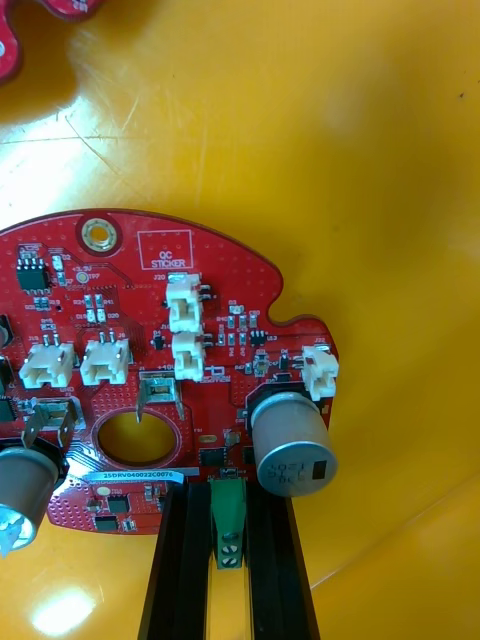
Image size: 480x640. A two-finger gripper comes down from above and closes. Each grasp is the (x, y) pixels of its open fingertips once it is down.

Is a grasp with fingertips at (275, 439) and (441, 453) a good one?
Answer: No

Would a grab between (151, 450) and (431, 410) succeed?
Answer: Yes

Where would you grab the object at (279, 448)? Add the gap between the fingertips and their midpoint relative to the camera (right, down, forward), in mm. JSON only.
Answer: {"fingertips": [[197, 402], [377, 423]], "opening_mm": 40, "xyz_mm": [13, 22, 84]}

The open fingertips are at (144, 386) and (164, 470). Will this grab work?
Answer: No

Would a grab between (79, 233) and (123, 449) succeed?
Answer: Yes

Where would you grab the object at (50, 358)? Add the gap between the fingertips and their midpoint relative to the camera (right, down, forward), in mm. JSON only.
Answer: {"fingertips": [[65, 297], [94, 411]], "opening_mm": 27, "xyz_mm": [-30, 10, 78]}

